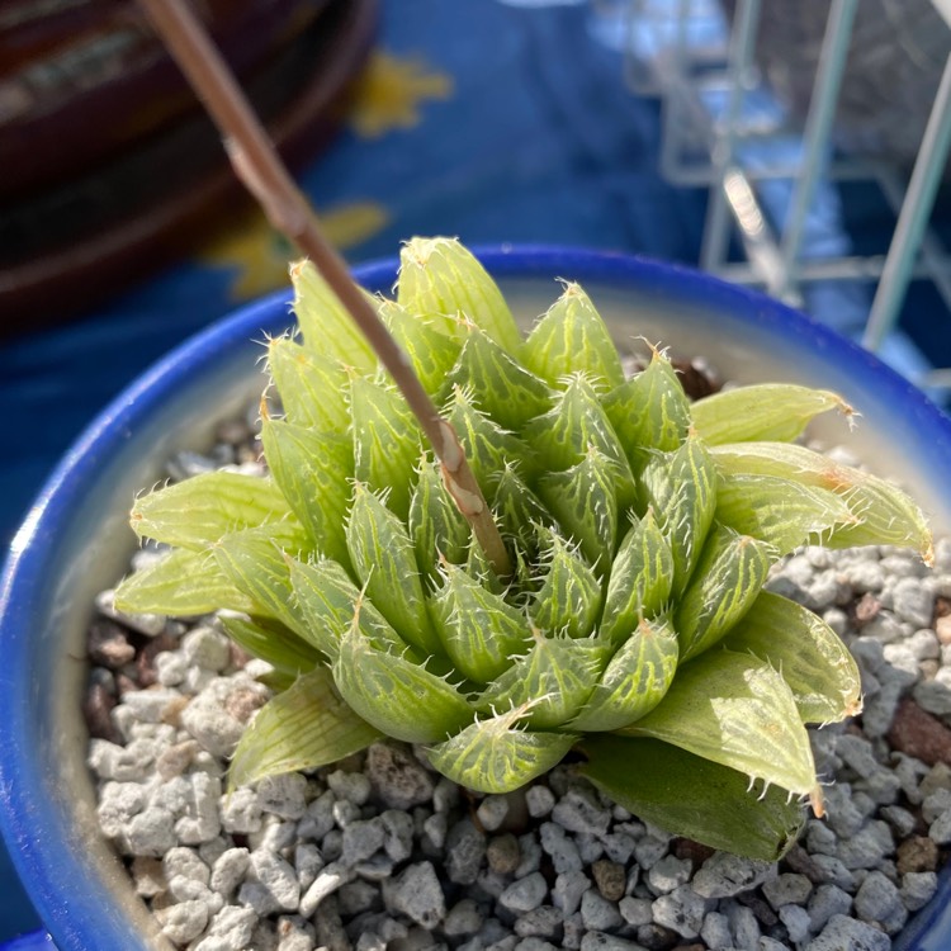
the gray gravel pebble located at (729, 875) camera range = 15 centimetres
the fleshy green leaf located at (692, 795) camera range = 15 centimetres
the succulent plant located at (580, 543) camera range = 15 centimetres
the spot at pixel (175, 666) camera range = 17 centimetres
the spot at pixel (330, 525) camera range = 15 centimetres
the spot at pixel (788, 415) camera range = 16 centimetres
